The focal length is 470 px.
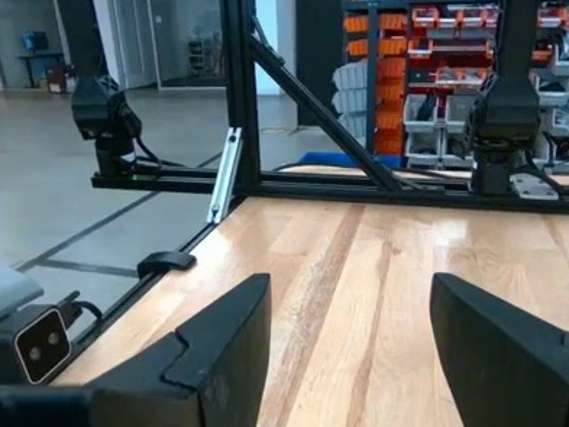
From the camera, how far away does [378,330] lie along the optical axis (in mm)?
399

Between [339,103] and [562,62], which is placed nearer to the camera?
[562,62]

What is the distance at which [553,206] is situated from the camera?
0.616 m

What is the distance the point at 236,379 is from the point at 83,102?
74.9cm

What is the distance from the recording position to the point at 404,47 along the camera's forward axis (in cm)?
246.5

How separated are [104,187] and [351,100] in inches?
85.59

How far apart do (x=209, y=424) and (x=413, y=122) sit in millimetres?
2383

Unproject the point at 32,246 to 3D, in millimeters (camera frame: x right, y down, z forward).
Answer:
(-1289, 171, 2450)

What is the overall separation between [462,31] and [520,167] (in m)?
1.772

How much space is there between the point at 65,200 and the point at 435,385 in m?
3.115

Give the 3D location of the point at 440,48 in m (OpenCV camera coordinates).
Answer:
(0.764, -0.803, 2.245)

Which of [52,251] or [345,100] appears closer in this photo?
[52,251]

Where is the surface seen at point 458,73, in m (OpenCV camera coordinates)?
(0.825, -0.665, 2.181)

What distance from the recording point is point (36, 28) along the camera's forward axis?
4.965 meters

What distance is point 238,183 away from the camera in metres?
0.734

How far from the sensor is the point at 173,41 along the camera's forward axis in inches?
200.22

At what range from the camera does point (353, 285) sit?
47.1 cm

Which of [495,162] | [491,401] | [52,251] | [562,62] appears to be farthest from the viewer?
[52,251]

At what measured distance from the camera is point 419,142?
2.426 metres

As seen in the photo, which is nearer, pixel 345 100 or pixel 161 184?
pixel 161 184

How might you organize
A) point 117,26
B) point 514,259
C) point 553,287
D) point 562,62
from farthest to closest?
point 117,26
point 562,62
point 514,259
point 553,287

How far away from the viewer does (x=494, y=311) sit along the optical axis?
81mm

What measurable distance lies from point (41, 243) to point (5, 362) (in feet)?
7.877
